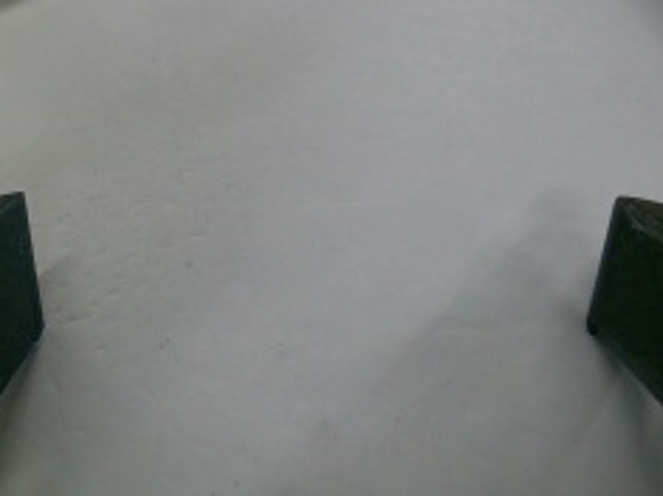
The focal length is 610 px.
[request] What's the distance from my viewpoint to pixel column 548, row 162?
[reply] 11.8 centimeters, roughly.
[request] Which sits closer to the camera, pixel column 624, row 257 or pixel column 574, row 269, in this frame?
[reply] Going with pixel column 624, row 257.
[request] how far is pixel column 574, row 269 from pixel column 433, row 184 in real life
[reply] Roughly 2.8 centimeters.
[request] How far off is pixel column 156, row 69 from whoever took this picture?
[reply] 11.9 centimeters or so.
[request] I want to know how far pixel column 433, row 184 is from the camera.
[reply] Around 11.3 centimeters.
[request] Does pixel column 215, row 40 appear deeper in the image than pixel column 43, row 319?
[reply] Yes
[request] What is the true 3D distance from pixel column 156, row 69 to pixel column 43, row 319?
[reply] Estimated: 5.4 centimeters.
